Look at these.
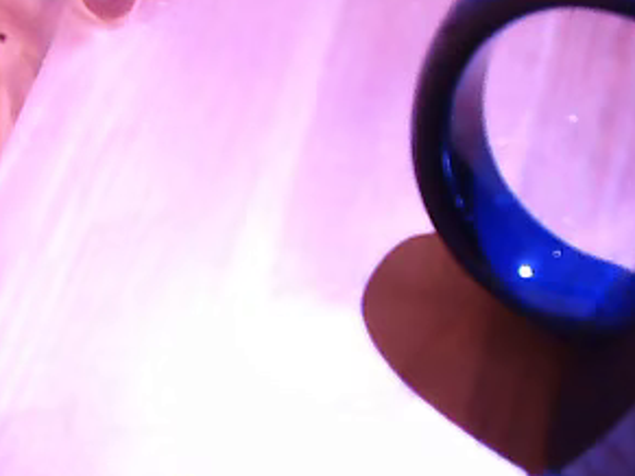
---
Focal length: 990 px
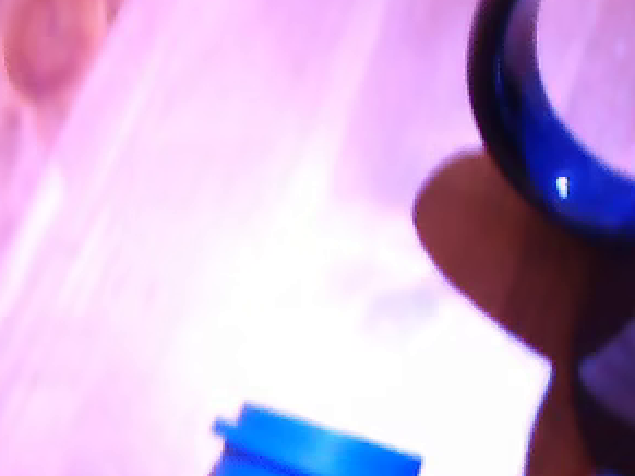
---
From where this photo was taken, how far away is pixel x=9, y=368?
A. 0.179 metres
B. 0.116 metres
A.
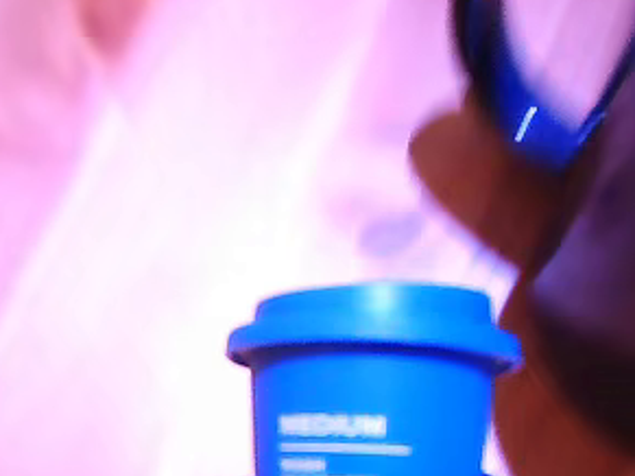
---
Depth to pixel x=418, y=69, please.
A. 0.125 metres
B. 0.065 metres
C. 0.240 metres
C.
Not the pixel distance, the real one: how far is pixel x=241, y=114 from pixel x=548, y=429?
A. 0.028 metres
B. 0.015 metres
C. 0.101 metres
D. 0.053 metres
C.
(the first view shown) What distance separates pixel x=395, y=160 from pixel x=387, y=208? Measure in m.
0.011 metres.
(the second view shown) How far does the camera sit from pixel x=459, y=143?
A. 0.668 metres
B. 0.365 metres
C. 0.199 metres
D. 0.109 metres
C.
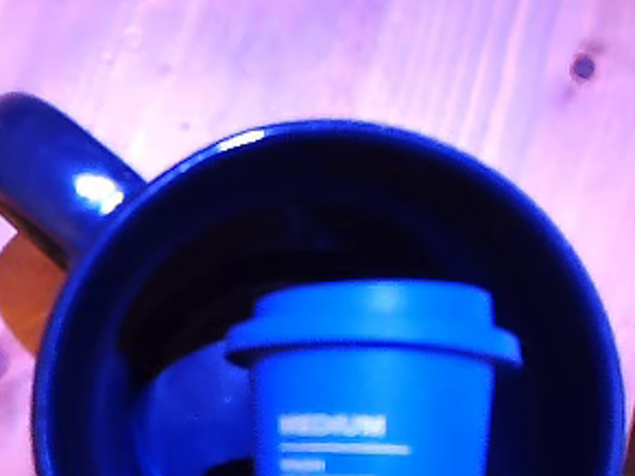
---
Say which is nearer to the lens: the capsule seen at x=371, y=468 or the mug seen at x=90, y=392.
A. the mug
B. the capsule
B.
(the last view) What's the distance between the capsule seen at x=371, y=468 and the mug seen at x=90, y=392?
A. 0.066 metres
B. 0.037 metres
A.
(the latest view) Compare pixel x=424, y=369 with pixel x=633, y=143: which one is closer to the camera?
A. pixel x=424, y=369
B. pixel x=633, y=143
A.
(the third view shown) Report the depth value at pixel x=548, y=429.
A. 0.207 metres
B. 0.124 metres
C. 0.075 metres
A.
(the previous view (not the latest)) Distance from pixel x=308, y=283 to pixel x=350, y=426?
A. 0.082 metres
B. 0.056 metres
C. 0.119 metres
C.
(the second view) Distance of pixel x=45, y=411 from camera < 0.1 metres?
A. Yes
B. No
B.
